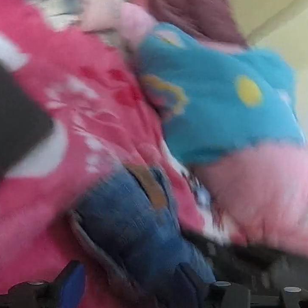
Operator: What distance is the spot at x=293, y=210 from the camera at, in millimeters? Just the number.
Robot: 567
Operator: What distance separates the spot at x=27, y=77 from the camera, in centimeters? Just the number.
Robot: 24.3
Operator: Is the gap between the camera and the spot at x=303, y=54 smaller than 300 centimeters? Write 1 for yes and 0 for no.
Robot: 1
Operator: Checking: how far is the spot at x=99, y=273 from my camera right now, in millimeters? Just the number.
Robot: 174
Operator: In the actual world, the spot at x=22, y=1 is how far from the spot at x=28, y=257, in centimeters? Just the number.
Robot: 36.4
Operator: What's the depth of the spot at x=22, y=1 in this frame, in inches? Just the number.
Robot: 14.6
